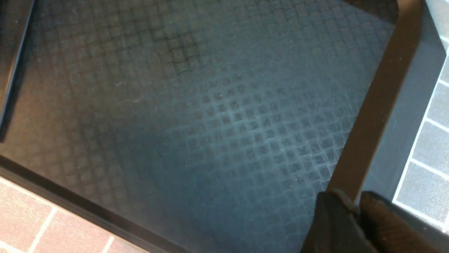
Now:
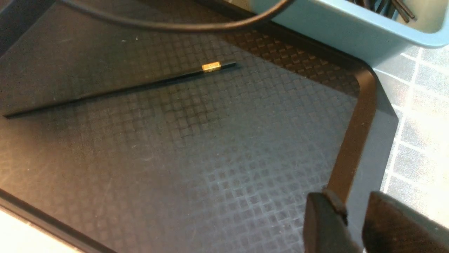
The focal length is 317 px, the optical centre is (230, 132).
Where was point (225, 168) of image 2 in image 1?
[229, 112]
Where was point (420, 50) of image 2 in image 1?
out of view
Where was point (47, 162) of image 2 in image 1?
[15, 103]
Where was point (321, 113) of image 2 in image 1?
[349, 44]
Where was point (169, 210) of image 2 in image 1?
[165, 161]
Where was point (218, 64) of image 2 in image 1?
out of view
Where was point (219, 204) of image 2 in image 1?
[223, 155]
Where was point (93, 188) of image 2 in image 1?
[73, 134]
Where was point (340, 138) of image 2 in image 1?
[369, 76]
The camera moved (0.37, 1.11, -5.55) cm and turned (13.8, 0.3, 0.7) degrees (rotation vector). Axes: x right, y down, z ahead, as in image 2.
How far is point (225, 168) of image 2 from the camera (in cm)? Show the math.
Match in image 1: (229, 112)
Lens distortion: small
Without the rotation = (229, 112) rotated by (-13.8, -0.3, -0.7) degrees = (228, 189)
Shift in y = 189 - 168 = 21 px
Pixels from centre = 189 - 132 = 57 px
Depth = (focal length * move down - pixels from centre * move ahead) / shift = (317 * 1.11 - 57 * (-5.55)) / 21 = (351.87 - (-316.35)) / 21 = 668.22 / 21 = 31.8 cm
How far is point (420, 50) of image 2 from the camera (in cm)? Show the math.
Match in image 1: out of view, so can't triangulate
Depth by eye ≈ 40.3 cm
